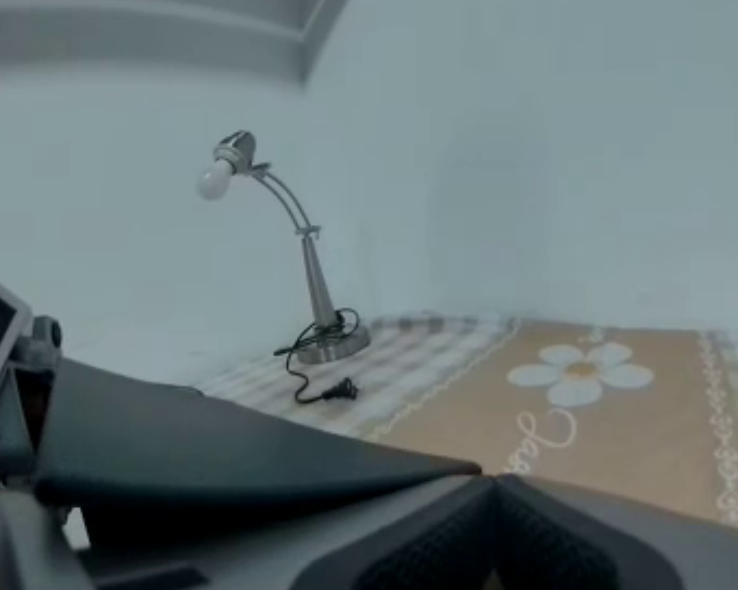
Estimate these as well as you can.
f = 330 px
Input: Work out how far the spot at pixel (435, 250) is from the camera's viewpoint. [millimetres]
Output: 682 millimetres
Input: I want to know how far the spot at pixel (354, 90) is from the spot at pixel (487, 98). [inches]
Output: 15.0 inches
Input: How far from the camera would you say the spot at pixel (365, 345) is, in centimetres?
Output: 67.2 centimetres
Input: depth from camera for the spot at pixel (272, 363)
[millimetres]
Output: 709 millimetres
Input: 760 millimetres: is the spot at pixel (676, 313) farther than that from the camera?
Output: No
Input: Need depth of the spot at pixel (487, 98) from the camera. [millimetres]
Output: 524 millimetres
